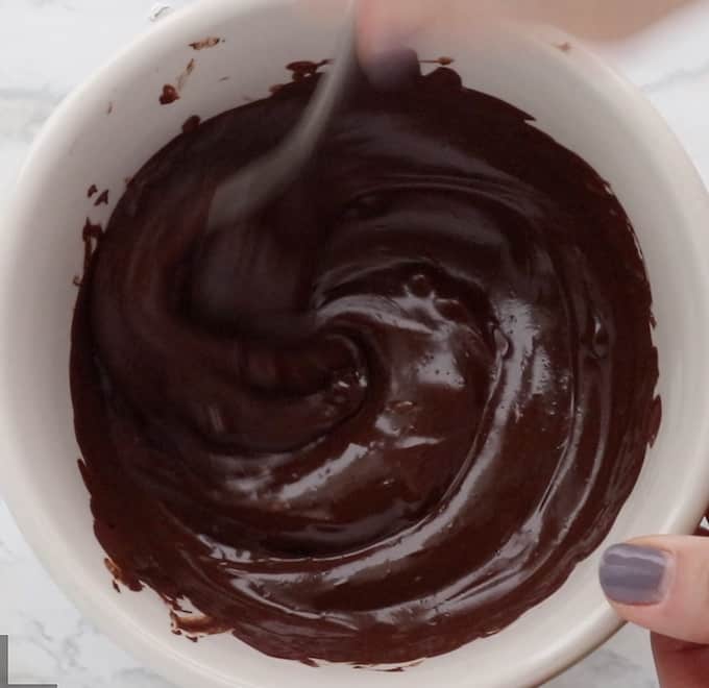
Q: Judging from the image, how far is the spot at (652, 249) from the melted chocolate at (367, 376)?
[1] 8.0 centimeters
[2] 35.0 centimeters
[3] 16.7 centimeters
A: [1]
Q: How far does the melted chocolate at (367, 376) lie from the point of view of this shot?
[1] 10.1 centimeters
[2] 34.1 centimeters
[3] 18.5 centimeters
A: [2]
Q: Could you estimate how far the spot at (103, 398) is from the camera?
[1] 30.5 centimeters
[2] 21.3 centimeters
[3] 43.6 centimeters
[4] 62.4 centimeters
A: [1]
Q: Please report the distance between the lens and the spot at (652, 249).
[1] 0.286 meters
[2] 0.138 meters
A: [1]
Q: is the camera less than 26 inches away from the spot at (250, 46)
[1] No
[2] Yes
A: [2]
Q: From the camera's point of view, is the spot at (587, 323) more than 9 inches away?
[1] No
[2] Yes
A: [2]
